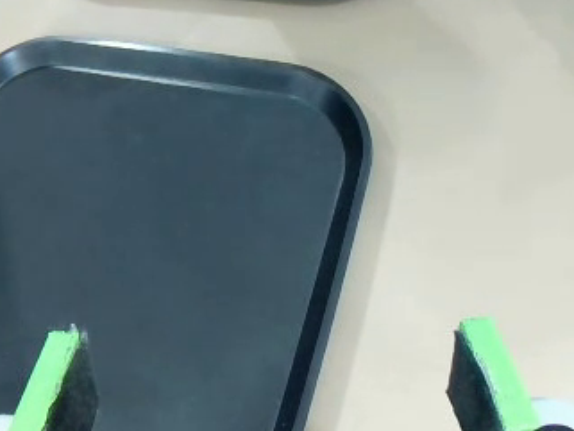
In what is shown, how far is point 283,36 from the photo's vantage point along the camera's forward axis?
1.267 ft

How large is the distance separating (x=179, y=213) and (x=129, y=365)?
8.4 cm

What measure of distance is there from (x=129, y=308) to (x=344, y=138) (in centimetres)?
14.3

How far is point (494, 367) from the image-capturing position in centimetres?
11.8

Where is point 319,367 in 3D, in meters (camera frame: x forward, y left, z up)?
(0.284, -0.014, -0.068)

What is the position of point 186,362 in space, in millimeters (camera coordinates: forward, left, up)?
(301, 47, -70)

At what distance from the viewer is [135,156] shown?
1.169 feet

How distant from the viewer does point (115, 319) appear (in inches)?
12.38

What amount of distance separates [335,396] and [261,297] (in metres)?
0.059

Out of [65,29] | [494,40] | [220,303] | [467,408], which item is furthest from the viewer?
[65,29]

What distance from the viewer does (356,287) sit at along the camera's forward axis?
0.312m

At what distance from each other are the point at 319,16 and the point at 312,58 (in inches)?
1.30

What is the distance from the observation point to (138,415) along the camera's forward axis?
29.2cm

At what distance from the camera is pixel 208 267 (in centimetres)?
32.2

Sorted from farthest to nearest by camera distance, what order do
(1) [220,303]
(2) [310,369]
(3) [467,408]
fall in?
(1) [220,303], (2) [310,369], (3) [467,408]

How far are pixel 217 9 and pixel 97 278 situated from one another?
7.50 inches

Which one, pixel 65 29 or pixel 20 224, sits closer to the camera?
pixel 20 224

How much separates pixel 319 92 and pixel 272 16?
76 mm

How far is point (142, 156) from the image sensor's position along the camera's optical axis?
0.356 meters

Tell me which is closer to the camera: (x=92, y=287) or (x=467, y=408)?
(x=467, y=408)

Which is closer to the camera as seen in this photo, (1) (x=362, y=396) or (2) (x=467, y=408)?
(2) (x=467, y=408)

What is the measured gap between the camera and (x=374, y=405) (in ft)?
0.940

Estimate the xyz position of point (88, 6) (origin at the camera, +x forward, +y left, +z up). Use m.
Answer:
(0.420, 0.139, 0.145)
